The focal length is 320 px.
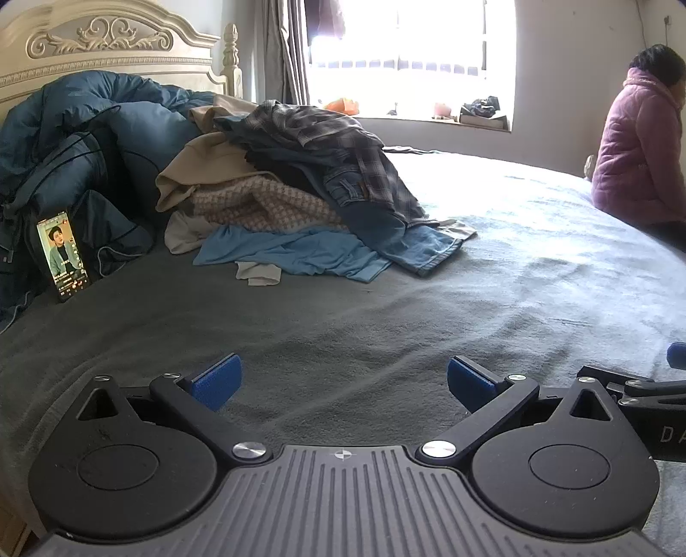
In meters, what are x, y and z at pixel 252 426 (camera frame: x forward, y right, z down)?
(0.239, -0.076, 0.119)

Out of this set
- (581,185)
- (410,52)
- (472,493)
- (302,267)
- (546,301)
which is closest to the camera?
(472,493)

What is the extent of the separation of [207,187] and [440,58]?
8.789 ft

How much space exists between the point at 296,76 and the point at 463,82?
1503 millimetres

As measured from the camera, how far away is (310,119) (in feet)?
1.814

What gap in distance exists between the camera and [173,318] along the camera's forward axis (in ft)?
1.194

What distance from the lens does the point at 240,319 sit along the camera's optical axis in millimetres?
364

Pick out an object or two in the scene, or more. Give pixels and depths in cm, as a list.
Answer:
- plaid shirt [343,142]: 54.5 cm

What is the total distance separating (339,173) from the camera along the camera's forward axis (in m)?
0.537

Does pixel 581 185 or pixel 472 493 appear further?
pixel 581 185

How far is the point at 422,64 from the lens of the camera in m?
2.267

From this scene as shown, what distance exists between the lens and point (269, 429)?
0.237 meters

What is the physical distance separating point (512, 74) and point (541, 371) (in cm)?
228.5

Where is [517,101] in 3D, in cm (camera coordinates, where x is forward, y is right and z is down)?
(169.0, 116.8, -122.1)

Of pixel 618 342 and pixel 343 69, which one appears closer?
pixel 618 342

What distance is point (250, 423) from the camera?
0.241m

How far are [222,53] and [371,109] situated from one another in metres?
1.404

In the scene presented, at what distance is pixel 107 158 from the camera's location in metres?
0.507
